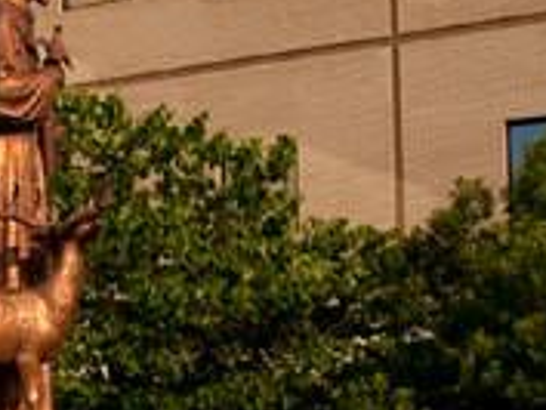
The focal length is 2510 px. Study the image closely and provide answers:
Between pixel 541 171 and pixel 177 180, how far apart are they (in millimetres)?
3058

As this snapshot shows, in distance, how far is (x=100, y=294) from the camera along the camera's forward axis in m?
19.7

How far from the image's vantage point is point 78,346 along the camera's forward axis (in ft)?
62.6

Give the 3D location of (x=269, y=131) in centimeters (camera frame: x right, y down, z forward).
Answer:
(-6, -84, 2877)

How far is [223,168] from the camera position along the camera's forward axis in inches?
789

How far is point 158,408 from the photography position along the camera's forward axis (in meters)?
18.7

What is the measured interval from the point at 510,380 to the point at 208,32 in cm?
1218

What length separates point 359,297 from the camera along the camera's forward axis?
19.7 m

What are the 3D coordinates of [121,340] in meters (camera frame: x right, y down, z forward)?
(-1.16, 1.03, 19.08)

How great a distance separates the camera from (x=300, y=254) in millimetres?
19529

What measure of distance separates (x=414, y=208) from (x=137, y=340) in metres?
8.76

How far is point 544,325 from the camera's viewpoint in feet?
57.9

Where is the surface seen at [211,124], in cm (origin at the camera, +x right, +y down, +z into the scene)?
(-73, -93, 2915)

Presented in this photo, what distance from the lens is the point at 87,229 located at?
10.2 m

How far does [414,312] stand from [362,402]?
2.09m

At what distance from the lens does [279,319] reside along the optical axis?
19.2m
